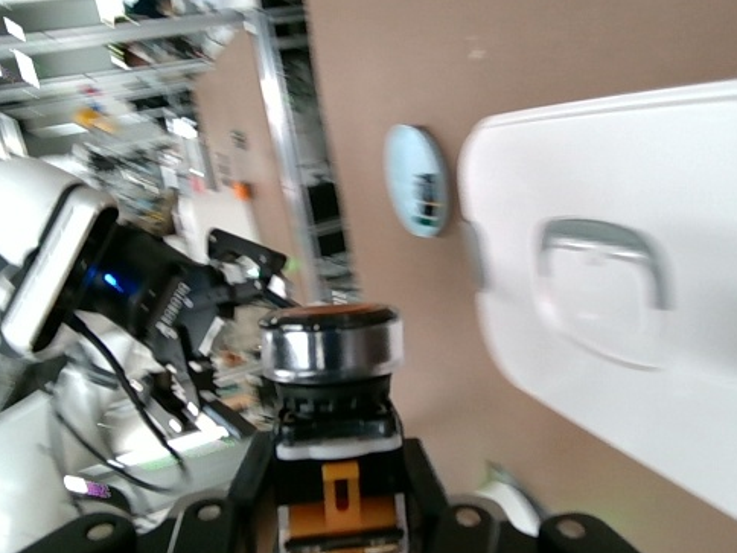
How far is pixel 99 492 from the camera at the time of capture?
0.570 m

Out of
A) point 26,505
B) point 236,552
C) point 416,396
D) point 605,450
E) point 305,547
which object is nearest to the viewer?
point 236,552

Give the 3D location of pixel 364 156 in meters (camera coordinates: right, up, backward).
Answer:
(-0.007, 0.243, -1.181)

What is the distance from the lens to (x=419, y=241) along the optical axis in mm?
1030

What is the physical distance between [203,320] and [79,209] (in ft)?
0.354

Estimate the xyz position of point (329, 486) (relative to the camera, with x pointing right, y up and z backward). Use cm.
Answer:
(-0.9, -4.9, -14.1)

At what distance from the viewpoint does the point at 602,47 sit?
1.711 ft

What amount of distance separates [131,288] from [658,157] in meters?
0.332

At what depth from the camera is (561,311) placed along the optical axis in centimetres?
42.0

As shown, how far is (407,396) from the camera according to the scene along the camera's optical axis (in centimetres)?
131.8

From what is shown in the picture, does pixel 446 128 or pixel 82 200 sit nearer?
pixel 82 200

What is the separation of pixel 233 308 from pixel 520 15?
44.9cm

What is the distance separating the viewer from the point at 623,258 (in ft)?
1.140

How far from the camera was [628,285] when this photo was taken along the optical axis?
0.350m

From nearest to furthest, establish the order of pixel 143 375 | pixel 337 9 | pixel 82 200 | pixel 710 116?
pixel 710 116, pixel 82 200, pixel 143 375, pixel 337 9

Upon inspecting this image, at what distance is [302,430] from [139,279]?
0.954ft

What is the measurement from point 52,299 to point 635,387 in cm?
37.4

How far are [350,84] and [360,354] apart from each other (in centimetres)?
107.2

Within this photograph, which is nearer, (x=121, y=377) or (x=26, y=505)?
(x=121, y=377)

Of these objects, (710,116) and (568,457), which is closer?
(710,116)

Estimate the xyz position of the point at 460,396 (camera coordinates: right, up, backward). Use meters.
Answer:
(0.161, -0.209, -1.030)

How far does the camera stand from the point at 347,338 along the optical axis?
14.5cm

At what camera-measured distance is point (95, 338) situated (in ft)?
1.339
